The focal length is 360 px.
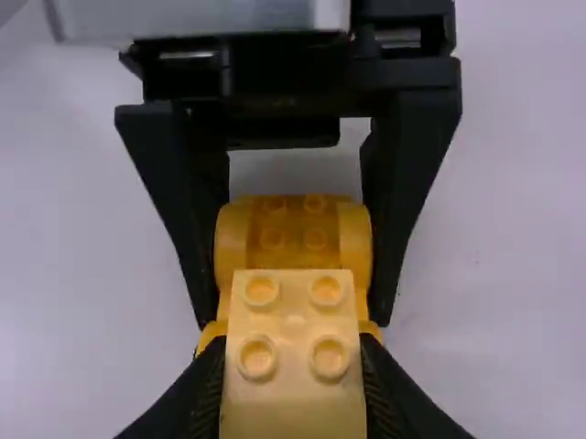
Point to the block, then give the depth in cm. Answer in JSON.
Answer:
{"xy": [294, 390], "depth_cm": 8.0}

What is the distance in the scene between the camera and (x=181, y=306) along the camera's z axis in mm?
147

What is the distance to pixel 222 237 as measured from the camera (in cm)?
12.1

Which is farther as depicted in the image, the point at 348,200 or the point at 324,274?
the point at 348,200

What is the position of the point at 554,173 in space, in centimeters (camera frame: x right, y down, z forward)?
(13.4, -2.6, 18.2)

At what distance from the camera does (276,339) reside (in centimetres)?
8.7

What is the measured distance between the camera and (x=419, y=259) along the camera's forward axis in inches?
6.16

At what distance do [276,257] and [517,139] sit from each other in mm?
159

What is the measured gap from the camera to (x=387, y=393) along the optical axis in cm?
6.4

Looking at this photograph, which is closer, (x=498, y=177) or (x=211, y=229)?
(x=211, y=229)

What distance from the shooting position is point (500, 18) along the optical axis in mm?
270

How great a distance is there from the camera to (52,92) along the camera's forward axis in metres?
0.231

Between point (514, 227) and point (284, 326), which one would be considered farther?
point (514, 227)

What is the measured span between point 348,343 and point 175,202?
66 millimetres

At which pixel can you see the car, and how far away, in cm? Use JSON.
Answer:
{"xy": [296, 240], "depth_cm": 12.7}

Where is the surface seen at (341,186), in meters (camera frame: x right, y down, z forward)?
(0.024, -0.019, 0.182)

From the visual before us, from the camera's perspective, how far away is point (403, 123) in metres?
0.100

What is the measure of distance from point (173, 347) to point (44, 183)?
120 millimetres
